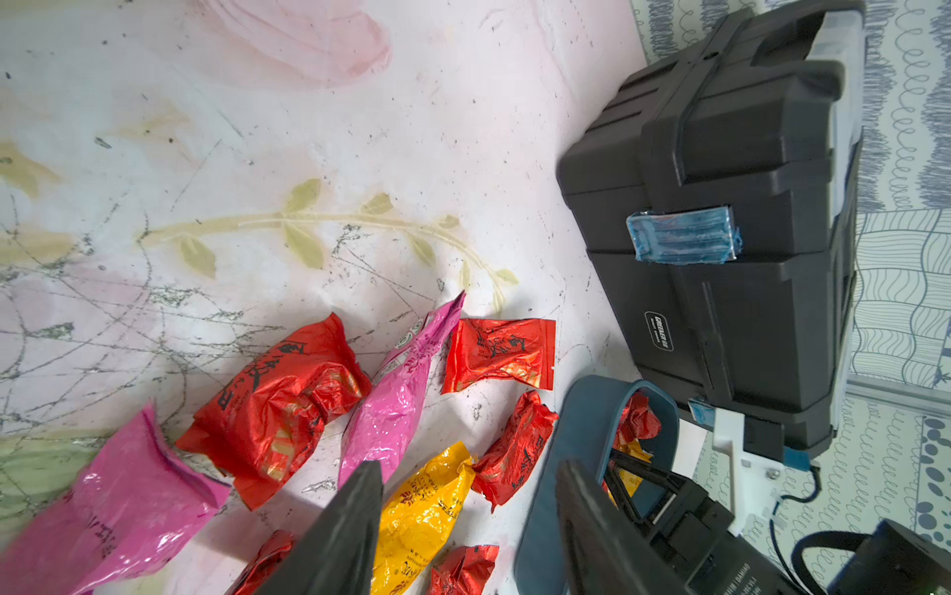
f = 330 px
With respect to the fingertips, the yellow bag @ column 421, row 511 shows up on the left side of the frame.
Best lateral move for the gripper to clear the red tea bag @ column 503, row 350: left.
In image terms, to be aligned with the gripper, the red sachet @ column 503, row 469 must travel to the left.
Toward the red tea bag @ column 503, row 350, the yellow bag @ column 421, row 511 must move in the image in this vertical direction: up.
